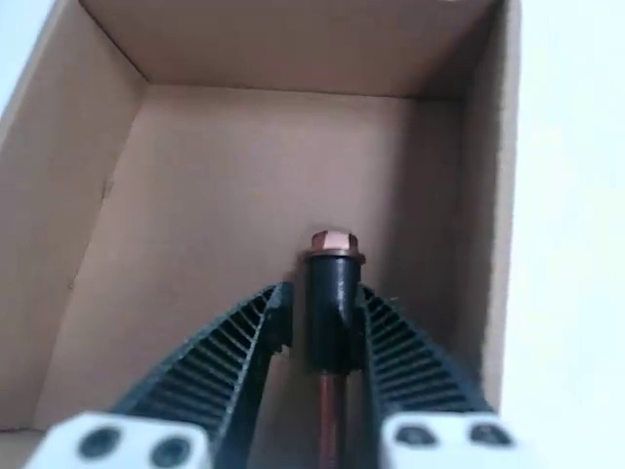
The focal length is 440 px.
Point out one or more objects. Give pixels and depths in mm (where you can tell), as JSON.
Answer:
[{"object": "open cardboard box", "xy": [216, 187], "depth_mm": 187}, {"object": "black sleeve", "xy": [332, 304]}]

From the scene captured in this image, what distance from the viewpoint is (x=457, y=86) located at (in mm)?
177

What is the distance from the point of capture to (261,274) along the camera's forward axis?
0.171 metres

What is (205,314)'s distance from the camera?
0.169 meters

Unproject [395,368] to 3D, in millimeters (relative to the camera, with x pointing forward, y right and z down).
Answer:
(96, 16, 29)

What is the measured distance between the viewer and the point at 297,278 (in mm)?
169

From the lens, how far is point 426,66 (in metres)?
0.169

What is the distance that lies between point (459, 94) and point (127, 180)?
0.146 meters

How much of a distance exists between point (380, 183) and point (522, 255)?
59 millimetres

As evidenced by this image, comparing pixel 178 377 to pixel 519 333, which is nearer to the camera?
pixel 178 377

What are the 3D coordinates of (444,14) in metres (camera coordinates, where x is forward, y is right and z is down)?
(0.146, 0.041, -0.073)

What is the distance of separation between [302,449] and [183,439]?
3.43 inches

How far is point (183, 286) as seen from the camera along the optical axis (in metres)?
0.175

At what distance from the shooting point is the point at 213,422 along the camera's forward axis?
84 millimetres

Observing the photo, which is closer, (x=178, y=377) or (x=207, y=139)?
(x=178, y=377)

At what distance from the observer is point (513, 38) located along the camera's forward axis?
0.140m

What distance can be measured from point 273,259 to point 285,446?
0.218 ft

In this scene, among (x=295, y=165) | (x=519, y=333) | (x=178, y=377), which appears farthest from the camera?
(x=295, y=165)
